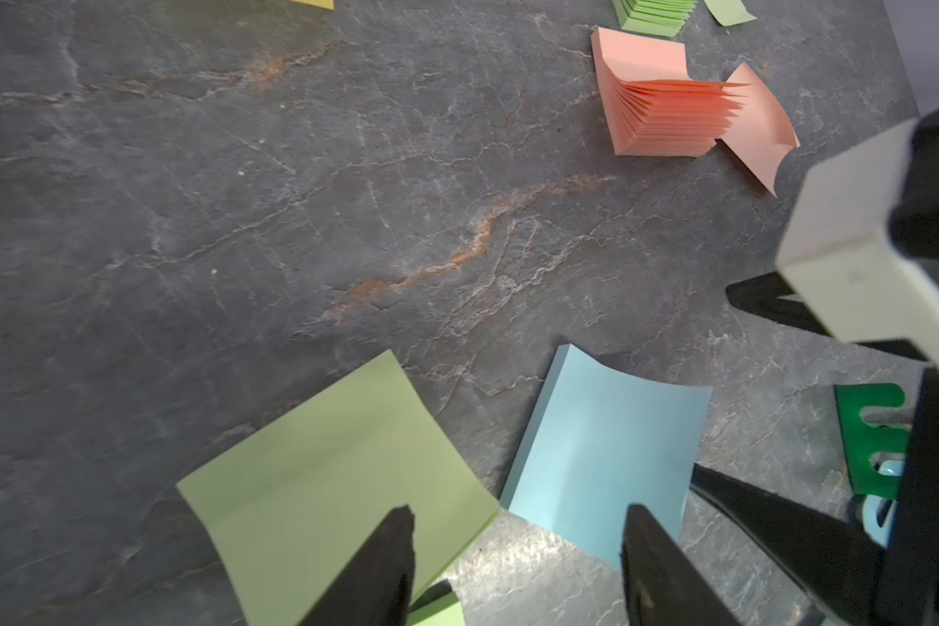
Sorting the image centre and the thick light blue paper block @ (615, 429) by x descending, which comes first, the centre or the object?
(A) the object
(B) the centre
A
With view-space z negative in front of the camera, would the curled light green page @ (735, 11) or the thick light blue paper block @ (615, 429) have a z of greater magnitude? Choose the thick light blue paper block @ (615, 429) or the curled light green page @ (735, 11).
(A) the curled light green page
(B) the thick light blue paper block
A
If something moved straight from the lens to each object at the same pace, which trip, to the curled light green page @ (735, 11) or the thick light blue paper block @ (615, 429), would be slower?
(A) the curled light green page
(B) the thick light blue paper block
A
